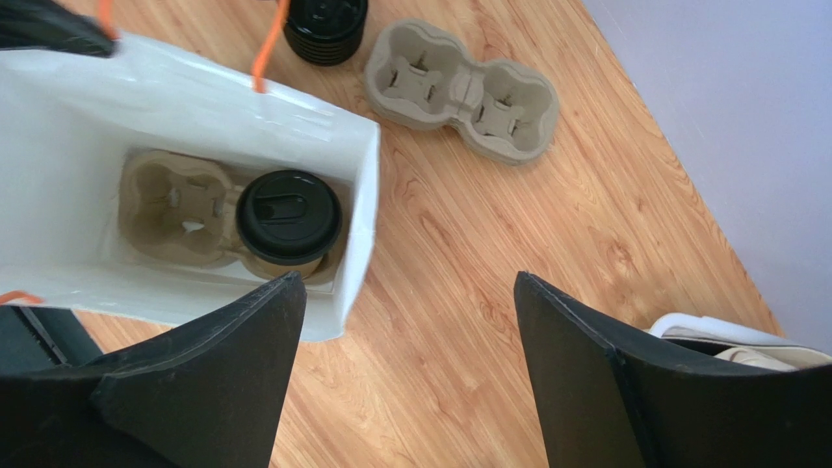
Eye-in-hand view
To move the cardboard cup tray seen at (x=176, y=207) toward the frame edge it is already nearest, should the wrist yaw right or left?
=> right
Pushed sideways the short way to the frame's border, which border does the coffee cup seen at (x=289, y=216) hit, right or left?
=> left
